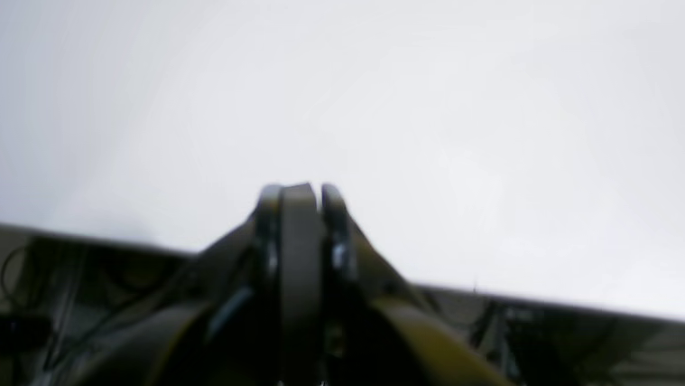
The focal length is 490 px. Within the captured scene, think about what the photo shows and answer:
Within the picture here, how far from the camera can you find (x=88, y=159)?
204 mm

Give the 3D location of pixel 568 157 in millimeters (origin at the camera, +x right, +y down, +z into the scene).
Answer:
(83, -13, 192)

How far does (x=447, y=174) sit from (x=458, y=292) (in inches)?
1.76

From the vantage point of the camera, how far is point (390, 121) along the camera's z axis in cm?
20.0

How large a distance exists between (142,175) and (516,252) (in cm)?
15.0

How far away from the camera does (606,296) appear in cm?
17.7

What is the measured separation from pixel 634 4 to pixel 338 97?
12.3 centimetres

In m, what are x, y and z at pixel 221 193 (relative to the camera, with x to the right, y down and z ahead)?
(-0.049, 0.000, 0.195)

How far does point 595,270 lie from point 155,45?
0.661 ft

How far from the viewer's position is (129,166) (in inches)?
7.93

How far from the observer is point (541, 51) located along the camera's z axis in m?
0.207

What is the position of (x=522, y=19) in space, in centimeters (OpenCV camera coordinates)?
(7.2, -7.0, 21.2)

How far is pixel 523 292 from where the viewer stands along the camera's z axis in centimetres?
17.8

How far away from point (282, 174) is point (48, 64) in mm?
129

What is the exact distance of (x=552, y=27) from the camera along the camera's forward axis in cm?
21.0

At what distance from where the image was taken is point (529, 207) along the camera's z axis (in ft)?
0.613

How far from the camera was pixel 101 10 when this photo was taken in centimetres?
22.9

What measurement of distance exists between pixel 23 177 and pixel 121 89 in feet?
0.190
